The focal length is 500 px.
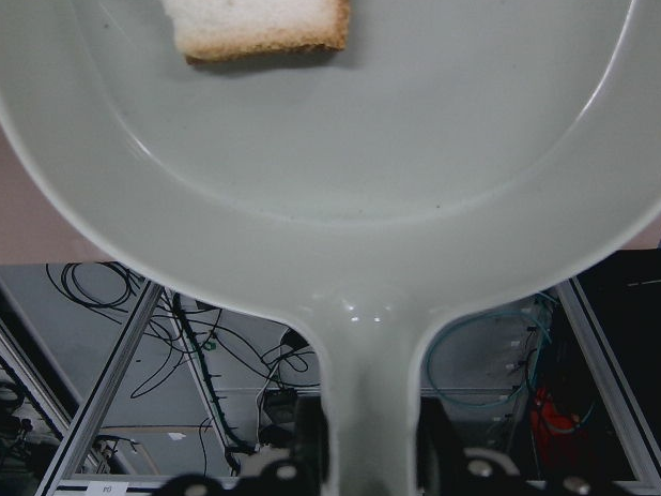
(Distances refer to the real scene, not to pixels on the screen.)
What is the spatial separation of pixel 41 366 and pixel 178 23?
2.033m

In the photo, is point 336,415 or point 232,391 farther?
point 232,391

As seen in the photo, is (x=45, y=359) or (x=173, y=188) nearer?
(x=173, y=188)

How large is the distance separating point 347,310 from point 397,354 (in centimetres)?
2.0

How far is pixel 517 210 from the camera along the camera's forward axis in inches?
6.79

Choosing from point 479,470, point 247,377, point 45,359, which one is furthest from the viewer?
point 45,359

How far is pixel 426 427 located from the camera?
13.9 centimetres

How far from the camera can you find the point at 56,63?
6.31 inches

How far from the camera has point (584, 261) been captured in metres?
0.137

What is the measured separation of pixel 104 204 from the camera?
0.501 feet

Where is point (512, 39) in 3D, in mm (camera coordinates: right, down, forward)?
(65, -75, 177)

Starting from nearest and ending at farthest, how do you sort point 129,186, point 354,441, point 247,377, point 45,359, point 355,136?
point 354,441
point 129,186
point 355,136
point 247,377
point 45,359

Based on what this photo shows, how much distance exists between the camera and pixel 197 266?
154mm

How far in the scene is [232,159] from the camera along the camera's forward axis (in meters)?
0.191

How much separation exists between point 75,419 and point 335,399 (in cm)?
113.4

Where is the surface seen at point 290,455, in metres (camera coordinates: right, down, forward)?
(-0.010, 0.051, 0.122)

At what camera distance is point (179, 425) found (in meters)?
2.037

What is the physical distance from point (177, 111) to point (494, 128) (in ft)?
0.388

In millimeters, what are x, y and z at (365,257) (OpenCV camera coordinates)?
(12, 3, 173)

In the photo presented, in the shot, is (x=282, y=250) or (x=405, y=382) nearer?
(x=405, y=382)

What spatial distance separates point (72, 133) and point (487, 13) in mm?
146

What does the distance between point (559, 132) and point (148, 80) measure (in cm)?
15.0

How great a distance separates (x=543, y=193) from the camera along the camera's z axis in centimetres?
17.1
